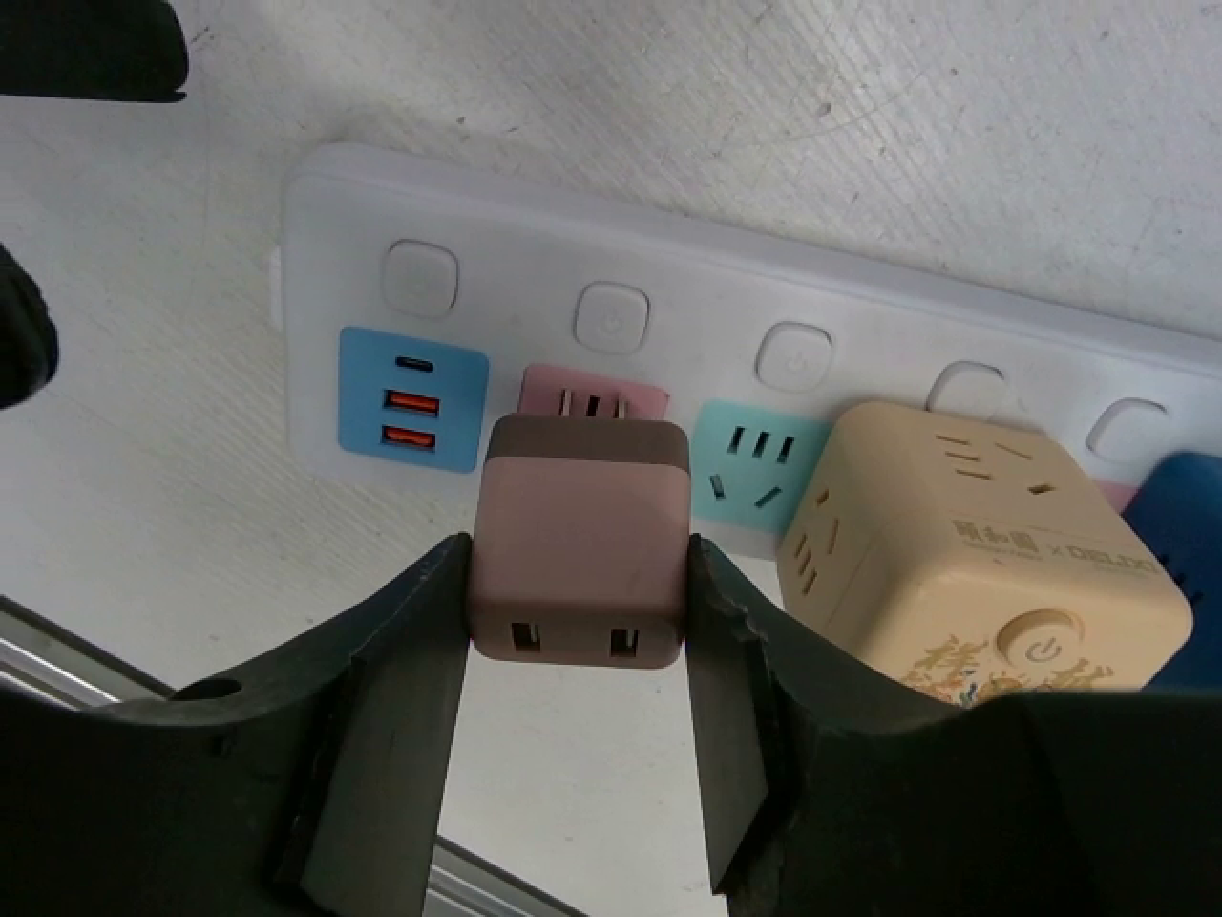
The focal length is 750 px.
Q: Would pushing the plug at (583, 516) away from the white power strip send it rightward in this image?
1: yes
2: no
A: 2
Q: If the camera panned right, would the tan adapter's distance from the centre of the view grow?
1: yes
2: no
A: 2
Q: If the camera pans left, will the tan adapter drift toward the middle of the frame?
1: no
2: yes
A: 1
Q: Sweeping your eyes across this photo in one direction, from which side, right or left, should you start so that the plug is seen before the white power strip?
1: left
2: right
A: 1
